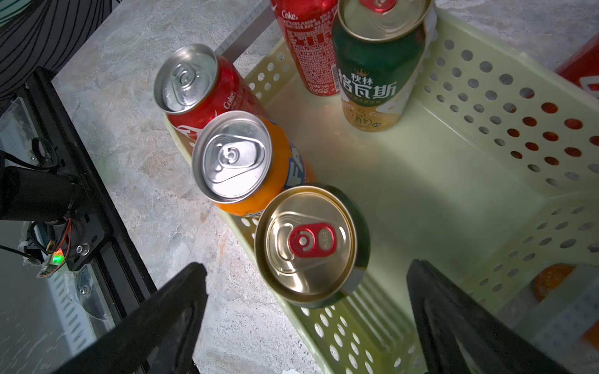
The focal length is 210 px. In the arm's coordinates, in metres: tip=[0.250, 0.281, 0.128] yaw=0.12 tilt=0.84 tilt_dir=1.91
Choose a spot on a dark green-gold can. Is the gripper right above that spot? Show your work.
Dark green-gold can: at (308, 243)
Spot straight below the gripper: (317, 304)
Error right in the image ≈ -0.004 m
Error up in the image ≈ 0.026 m
Image right, in the arm's axes = (cos(yaw), sin(yaw)) = (cos(0.12), sin(0.12)) = (0.993, 0.120)
Image up, in the arm's axes = (-sin(yaw), cos(yaw)) = (-0.120, 0.993)
Move = error right * image right + error up * image up = -0.004 * (0.993, 0.120) + 0.026 * (-0.120, 0.993) = (-0.007, 0.025) m
Target = tip + move = (0.250, 0.281) + (-0.007, 0.025) = (0.243, 0.306) m
Length of the move = sqrt((-0.007)^2 + 0.025^2) = 0.026 m
Lined up (within 0.02 m)? 0.026 >= 0.02, so no
